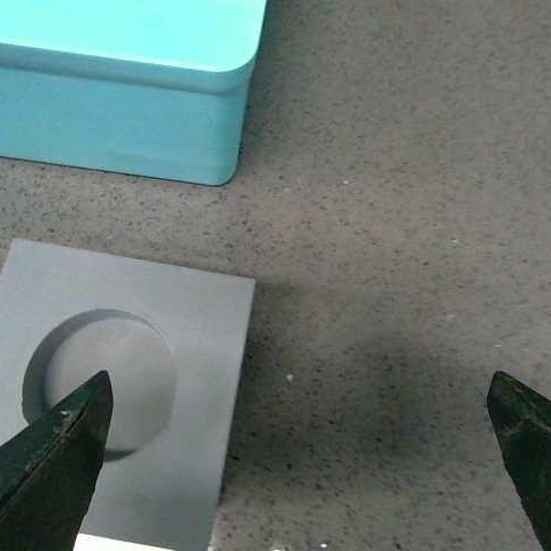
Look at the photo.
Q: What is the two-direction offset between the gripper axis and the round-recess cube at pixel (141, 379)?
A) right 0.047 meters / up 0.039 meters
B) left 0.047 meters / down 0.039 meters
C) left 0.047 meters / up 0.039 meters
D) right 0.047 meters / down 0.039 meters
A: B
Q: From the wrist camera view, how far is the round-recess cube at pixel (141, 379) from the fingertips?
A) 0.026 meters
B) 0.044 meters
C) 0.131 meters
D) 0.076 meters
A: D
